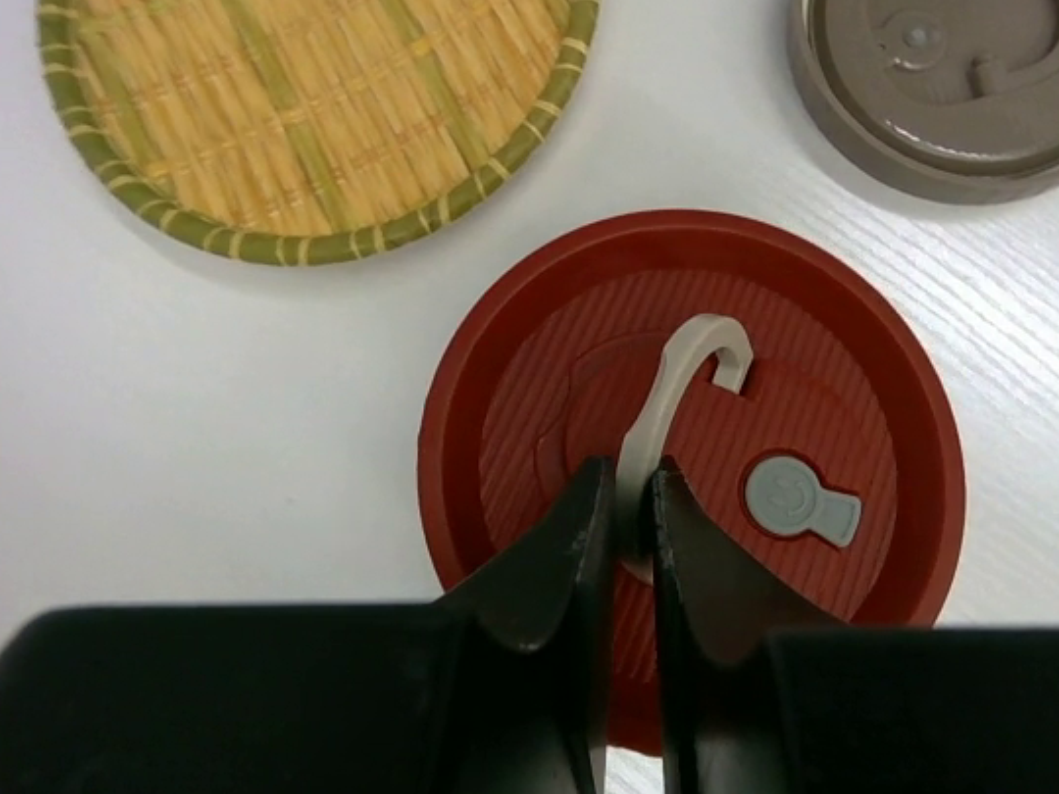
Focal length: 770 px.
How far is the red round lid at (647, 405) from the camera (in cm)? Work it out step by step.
True size ≈ 10.8 cm
Endpoints: (432, 386), (955, 433)
Apparent size = √((955 − 432)² + (433 − 386)²) = 525 px
Depth = focal length × true size / apparent size = 770 × 10.8 / 525 = 15.8 cm
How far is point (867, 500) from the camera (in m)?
0.16
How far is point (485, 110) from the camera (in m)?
0.23
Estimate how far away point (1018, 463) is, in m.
0.23
